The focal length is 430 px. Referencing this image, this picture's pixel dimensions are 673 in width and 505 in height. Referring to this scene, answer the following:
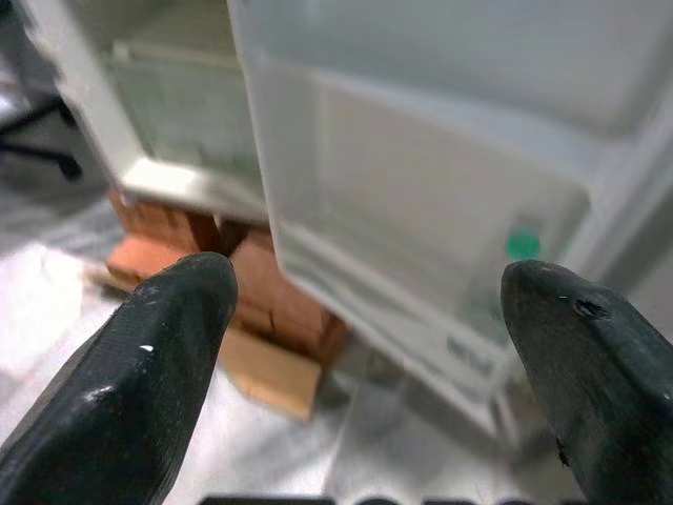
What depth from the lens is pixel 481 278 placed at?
479 mm

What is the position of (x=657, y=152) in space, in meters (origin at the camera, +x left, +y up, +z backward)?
(-0.176, 0.058, -0.232)

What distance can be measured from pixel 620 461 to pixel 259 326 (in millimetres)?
836

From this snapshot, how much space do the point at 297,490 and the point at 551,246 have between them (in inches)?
24.00

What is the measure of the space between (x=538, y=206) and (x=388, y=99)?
0.153m

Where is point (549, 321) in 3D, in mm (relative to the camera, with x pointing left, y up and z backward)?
(-40, -13, -81)

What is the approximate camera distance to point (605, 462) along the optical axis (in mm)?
64

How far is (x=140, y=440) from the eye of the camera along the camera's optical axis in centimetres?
6.0

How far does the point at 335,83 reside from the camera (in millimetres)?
374

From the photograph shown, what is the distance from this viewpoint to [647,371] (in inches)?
2.31

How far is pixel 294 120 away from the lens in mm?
491

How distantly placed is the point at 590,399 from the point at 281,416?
0.813 metres

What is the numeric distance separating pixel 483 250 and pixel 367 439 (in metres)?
0.491

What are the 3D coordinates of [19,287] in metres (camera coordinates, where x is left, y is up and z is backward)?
(0.769, -0.077, -1.003)

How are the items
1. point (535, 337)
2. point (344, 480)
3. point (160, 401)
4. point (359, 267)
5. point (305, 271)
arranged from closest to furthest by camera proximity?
point (160, 401), point (535, 337), point (359, 267), point (305, 271), point (344, 480)

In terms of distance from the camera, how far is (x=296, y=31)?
16.44 inches

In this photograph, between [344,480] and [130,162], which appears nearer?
[344,480]

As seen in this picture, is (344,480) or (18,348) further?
(18,348)

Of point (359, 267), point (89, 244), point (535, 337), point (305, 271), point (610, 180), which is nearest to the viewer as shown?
point (535, 337)

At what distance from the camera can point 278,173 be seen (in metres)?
0.529

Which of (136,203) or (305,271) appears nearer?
(305,271)

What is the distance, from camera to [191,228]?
3.007 feet

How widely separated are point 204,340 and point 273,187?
18.73 inches
